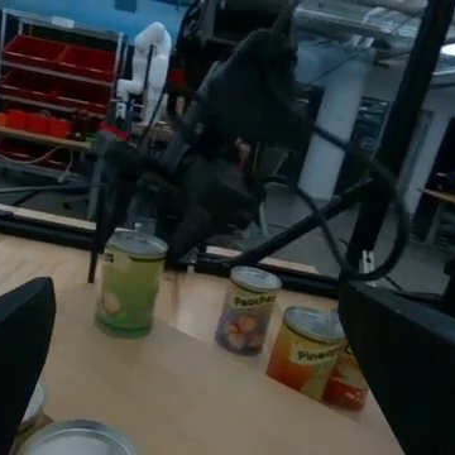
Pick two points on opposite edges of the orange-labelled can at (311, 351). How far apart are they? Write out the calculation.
Actual span ≈ 6.4 cm
Endpoints: (276, 340), (335, 360)
Span in pixels = √((335 − 276)² + (360 − 340)²) = 62 px
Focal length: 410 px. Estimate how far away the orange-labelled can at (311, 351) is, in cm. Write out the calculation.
Distance from the camera = focal length × actual span / span in pixels = 410 × 6.4 / 62 = 42.3 cm
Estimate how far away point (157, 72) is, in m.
2.65
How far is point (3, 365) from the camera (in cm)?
7.8
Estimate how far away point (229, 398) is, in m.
0.38
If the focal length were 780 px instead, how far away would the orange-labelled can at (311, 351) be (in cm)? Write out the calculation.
Distance from the camera = focal length × actual span / span in pixels = 780 × 6.4 / 62 = 80.5 cm
